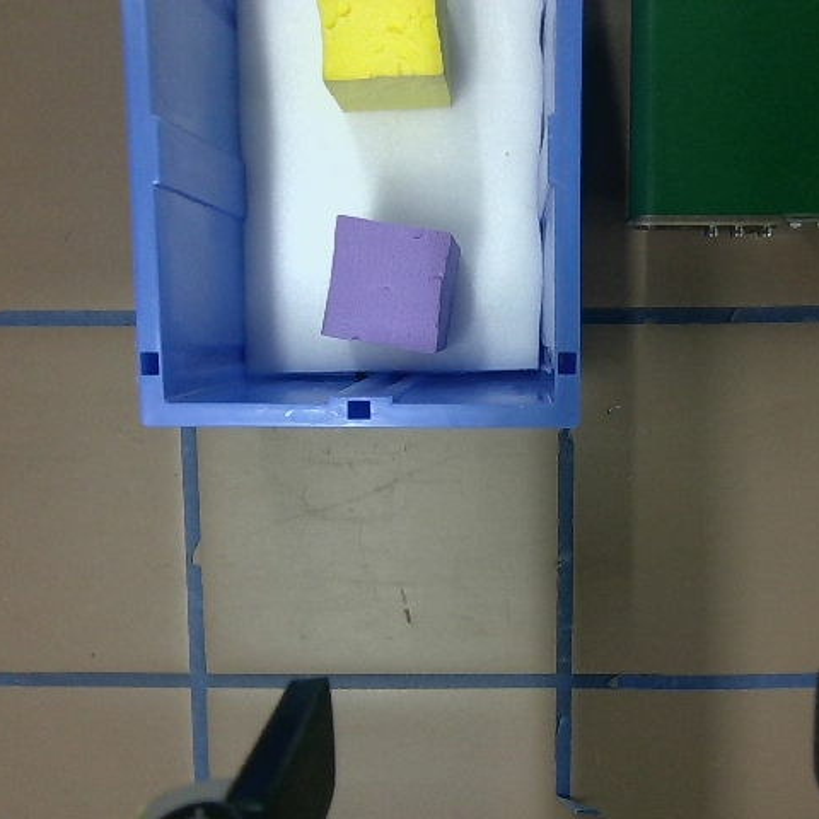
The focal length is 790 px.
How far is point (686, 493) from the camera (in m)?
0.507
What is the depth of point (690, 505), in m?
0.508
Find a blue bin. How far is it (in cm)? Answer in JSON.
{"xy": [188, 191], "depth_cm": 38.3}
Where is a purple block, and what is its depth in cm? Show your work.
Position in the image: (393, 272)
Opposite edges: (382, 344), (400, 226)
Apparent span = sqrt((400 - 382)**2 + (344 - 226)**2) = 119 px
True span ~ 6.0 cm
Depth = focal length * true span / apparent span = 790 * 6.0 / 119 = 39.8 cm
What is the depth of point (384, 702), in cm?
52.8
